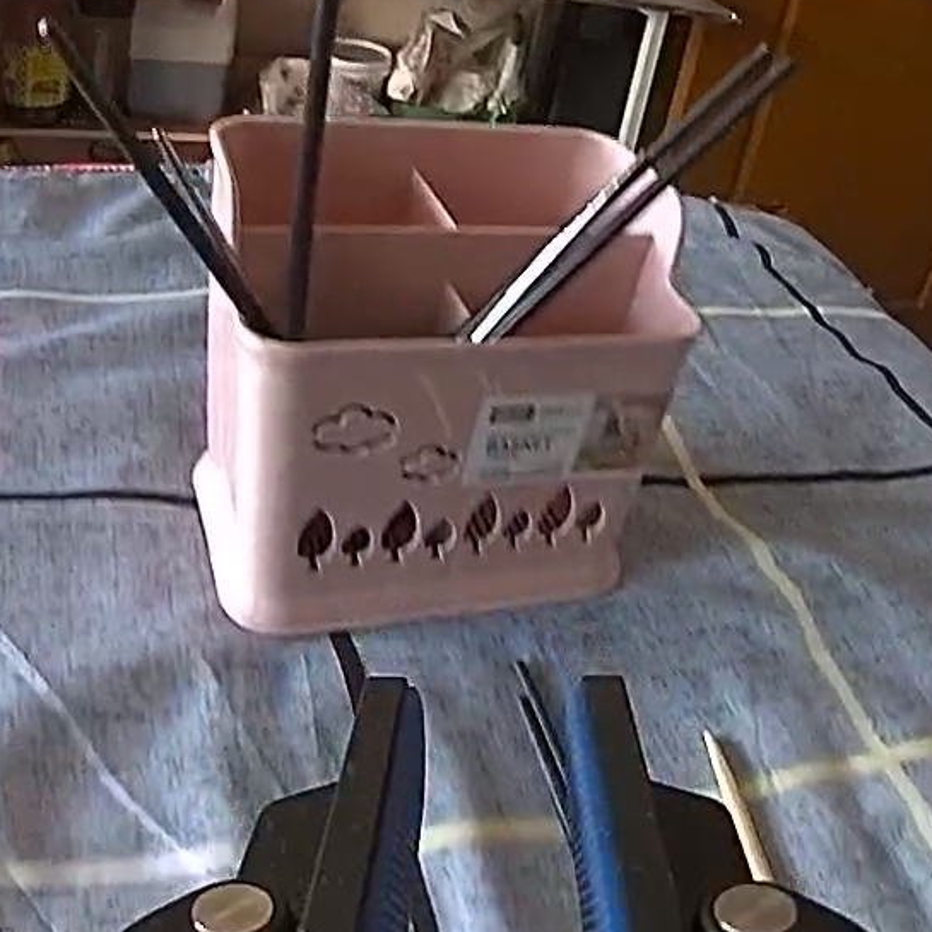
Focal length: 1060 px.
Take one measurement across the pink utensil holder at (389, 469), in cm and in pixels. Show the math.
Actual size ≈ 17.1 cm
Opposite edges: (435, 616), (460, 126)
Size in the image = √((460 - 435)² + (616 - 126)²) = 491 px
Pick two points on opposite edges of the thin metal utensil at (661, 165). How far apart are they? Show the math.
Actual size ≈ 11.9 cm
Opposite edges: (474, 341), (777, 57)
Size in the image = √((777 - 474)² + (341 - 57)²) = 415 px
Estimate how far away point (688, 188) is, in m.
1.628
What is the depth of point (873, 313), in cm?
63.8
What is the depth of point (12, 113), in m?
1.418
